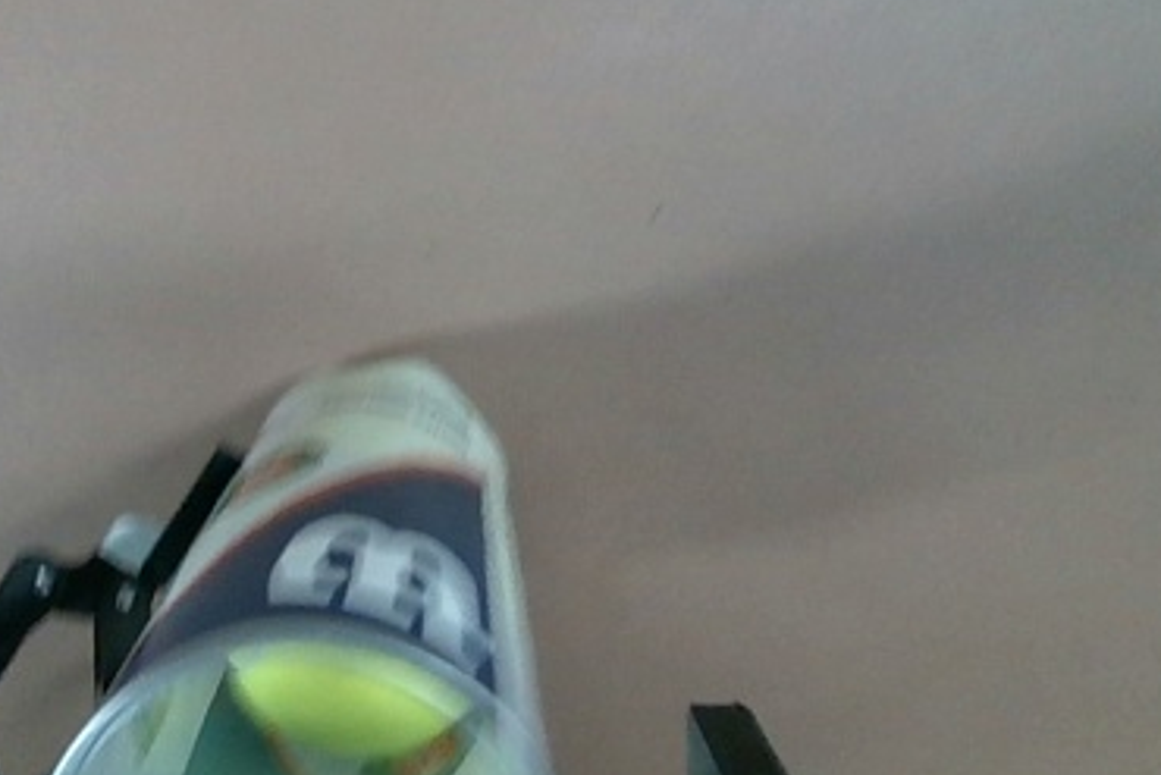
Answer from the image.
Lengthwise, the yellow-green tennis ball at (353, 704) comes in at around 0.034 meters.
